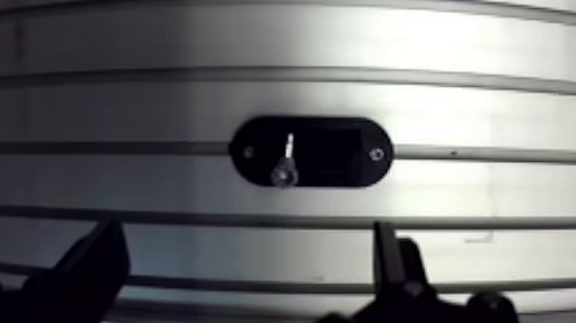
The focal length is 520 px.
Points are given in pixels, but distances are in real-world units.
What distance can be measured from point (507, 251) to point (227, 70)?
0.772ft

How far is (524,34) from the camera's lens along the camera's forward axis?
31.4 centimetres

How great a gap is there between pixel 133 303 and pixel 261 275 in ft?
0.347

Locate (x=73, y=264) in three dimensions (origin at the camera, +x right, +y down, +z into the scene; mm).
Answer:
(-64, 30, 140)

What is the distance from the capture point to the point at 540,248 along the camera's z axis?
13.50 inches

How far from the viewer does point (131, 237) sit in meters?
0.360

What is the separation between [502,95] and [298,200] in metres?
0.157

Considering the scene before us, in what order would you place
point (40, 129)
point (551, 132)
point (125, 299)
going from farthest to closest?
1. point (125, 299)
2. point (40, 129)
3. point (551, 132)

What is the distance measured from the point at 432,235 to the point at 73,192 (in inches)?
10.30

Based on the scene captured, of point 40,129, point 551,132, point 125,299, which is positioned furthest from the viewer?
point 125,299

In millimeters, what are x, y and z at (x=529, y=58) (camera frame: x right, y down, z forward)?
(163, -72, 316)

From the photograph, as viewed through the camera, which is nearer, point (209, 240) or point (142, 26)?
point (142, 26)

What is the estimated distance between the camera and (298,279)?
1.176 ft

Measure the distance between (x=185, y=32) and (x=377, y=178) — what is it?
0.158 m

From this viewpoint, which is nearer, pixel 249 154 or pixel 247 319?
pixel 249 154

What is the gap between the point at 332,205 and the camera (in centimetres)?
34.5

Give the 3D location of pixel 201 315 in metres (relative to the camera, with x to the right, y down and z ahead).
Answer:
(-0.066, 0.114, 0.369)

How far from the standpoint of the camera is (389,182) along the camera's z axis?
34.0cm

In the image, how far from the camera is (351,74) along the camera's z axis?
332 mm

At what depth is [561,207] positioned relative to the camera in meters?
0.335

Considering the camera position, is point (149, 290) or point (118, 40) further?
point (149, 290)

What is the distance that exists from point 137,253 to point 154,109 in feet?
0.349

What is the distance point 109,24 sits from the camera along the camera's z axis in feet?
1.083
